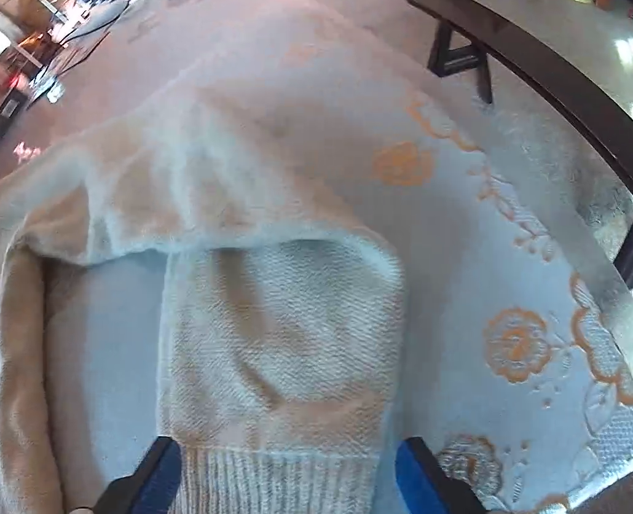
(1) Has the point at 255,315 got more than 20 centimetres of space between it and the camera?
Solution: No.
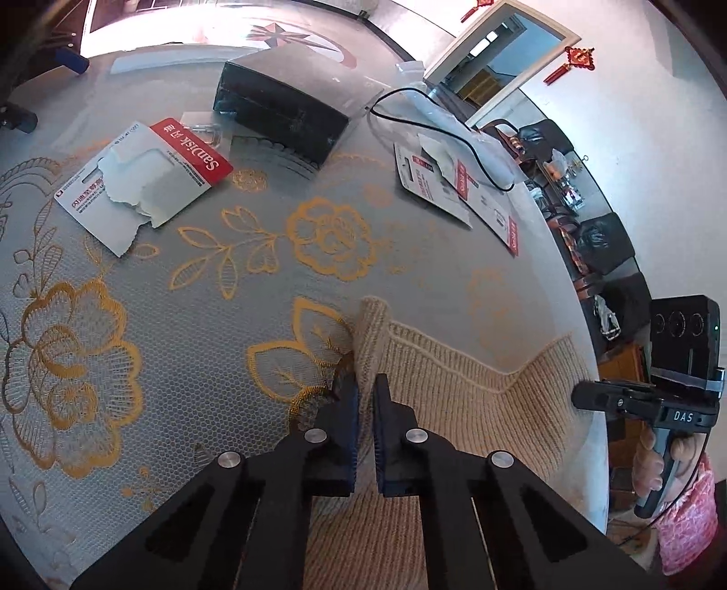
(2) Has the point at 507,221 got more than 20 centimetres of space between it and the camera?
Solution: Yes.
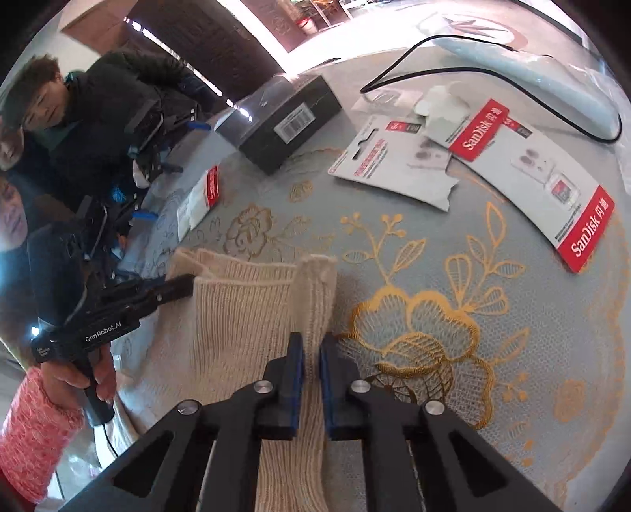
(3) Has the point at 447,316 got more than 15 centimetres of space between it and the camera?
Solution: No.
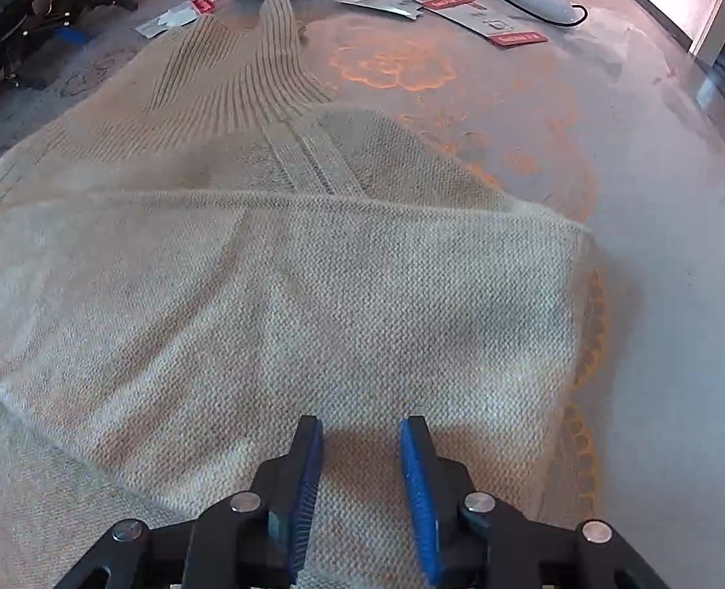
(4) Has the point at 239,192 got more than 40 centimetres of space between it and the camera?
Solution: No.
